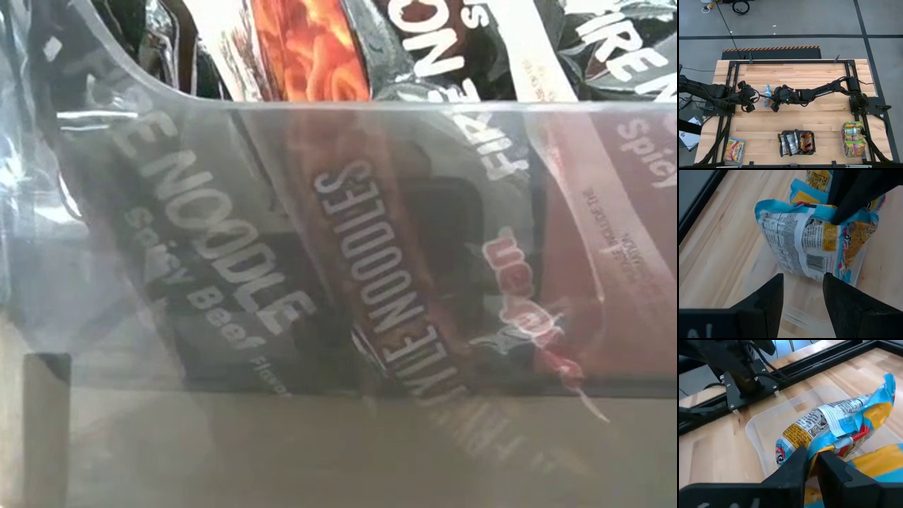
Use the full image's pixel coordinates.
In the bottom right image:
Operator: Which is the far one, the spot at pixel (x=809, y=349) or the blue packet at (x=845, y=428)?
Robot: The spot at pixel (x=809, y=349), it's more distant.
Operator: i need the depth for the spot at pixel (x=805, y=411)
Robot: The depth is 31.3 centimeters.
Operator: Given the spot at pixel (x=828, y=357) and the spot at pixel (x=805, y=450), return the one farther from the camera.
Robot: I think the spot at pixel (x=828, y=357).
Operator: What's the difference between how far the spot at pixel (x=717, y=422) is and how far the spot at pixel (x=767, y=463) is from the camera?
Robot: Around 10.9 centimeters, I think.
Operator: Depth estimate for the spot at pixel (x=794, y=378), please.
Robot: 38.0 centimeters from the camera.
